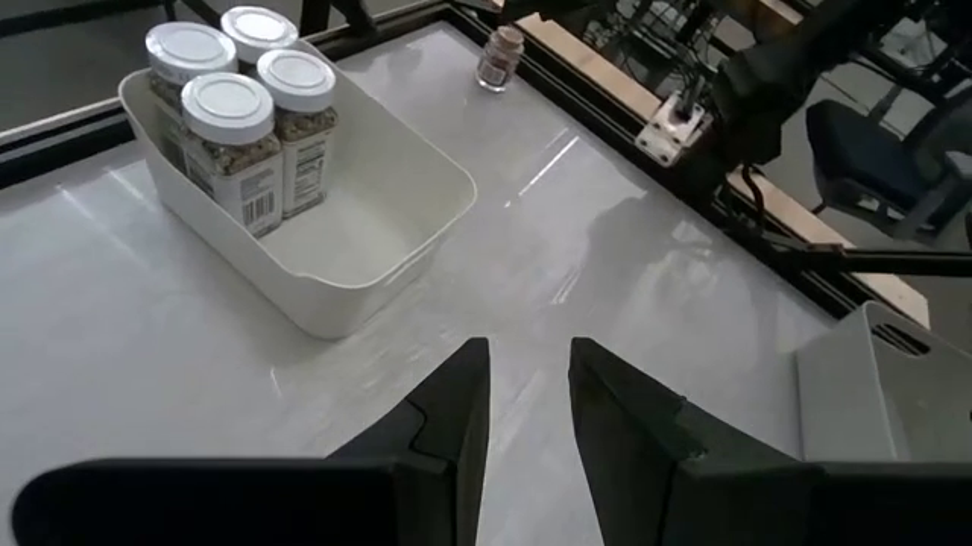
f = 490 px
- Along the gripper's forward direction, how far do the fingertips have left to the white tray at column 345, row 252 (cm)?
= 24.7
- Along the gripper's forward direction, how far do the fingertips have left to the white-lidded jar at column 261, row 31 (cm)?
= 23.1
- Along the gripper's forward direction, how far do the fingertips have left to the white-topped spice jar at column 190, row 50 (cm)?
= 19.4
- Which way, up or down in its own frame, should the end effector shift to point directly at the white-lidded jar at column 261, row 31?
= up
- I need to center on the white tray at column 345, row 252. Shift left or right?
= left
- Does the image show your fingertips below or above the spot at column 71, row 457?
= Above
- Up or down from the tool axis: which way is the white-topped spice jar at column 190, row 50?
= up
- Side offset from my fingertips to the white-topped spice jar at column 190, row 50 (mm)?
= left 174
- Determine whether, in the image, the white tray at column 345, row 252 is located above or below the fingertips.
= Above
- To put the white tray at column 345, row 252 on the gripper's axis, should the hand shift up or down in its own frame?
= down
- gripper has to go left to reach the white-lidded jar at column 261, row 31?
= Yes
